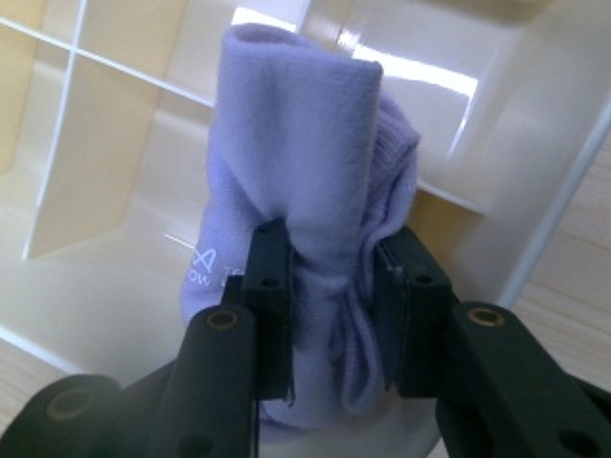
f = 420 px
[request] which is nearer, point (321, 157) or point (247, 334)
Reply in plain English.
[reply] Point (247, 334) sits closer.
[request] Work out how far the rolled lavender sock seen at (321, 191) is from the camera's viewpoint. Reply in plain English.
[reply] Somewhere near 0.09 m.
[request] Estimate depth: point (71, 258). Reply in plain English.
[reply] Around 0.13 m.
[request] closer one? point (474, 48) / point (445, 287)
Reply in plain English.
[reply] Point (445, 287) sits closer.
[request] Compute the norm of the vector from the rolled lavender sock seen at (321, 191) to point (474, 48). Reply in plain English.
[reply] ~0.08 m
